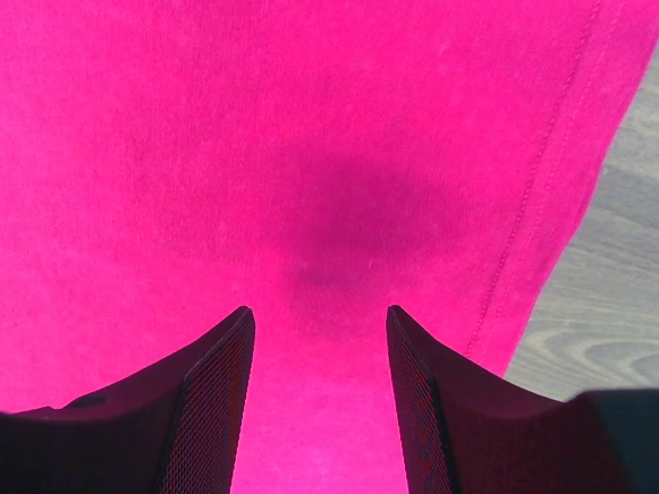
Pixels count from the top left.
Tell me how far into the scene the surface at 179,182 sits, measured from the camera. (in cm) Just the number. 15.1
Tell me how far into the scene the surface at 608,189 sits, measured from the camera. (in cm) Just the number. 16.5
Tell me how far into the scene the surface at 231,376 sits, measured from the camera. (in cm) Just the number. 11.5
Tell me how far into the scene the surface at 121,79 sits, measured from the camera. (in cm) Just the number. 13.6
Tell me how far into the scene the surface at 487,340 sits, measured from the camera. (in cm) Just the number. 18.9
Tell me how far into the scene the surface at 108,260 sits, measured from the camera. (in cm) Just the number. 16.2
